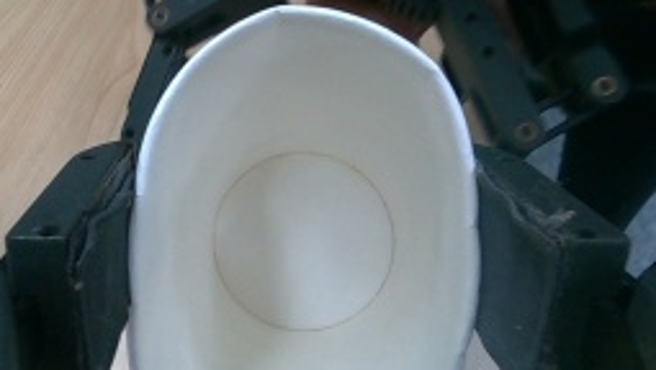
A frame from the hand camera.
Input: Which would the camera see as farther away: the surface at (x=165, y=176) or the surface at (x=382, y=173)?
a) the surface at (x=165, y=176)
b) the surface at (x=382, y=173)
Output: b) the surface at (x=382, y=173)
Input: Compute the norm of the vector from the surface at (x=165, y=176) to the surface at (x=559, y=24).
a) 0.249 metres
b) 0.547 metres
c) 0.114 metres
d) 0.052 metres
Output: c) 0.114 metres
Input: Checking: how far is the surface at (x=577, y=222) from my camera right now?
a) 0.082 metres
b) 0.043 metres
Output: a) 0.082 metres
Input: What depth would a depth sensor at the camera report for the surface at (x=559, y=24)?
a) 0.155 metres
b) 0.083 metres
Output: a) 0.155 metres
Input: Estimate the real-world distance between the surface at (x=122, y=16) and the surface at (x=577, y=222).
a) 0.350 metres
b) 0.793 metres
c) 0.527 metres
d) 1.193 metres
Output: a) 0.350 metres
Input: Determine the distance from the surface at (x=487, y=191) to the surface at (x=592, y=235). Give it in metres.
Output: 0.020 metres
Input: Which has the larger depth value, the surface at (x=592, y=235) or the surface at (x=122, y=16)?
a) the surface at (x=592, y=235)
b) the surface at (x=122, y=16)
Output: b) the surface at (x=122, y=16)
